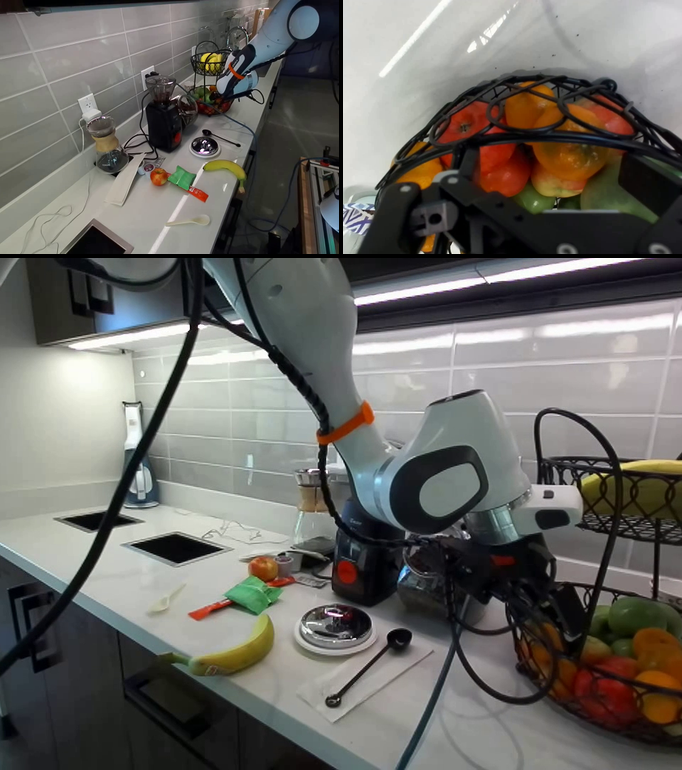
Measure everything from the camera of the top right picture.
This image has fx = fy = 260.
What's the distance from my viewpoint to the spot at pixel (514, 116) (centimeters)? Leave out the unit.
19.1

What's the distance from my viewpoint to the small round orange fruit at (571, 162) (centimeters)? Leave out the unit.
18.0

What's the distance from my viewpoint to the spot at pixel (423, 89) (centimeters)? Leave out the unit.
25.8

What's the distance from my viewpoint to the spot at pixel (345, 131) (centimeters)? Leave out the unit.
31.2

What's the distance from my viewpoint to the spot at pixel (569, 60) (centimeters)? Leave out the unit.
22.7

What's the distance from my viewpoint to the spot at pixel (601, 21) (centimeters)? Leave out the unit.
20.2

